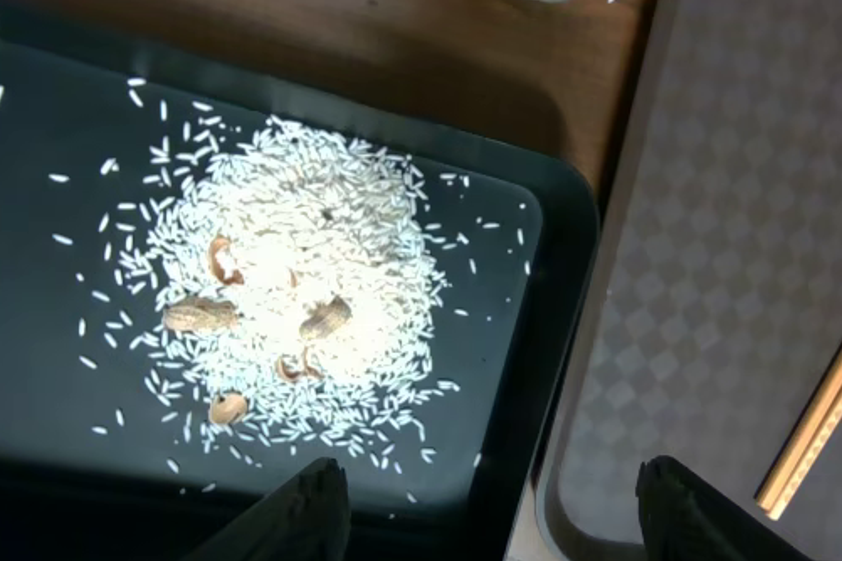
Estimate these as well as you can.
The jaws are nearer to one of the shallow black rectangular tray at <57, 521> and the wooden chopstick at <790, 471>, namely the shallow black rectangular tray.
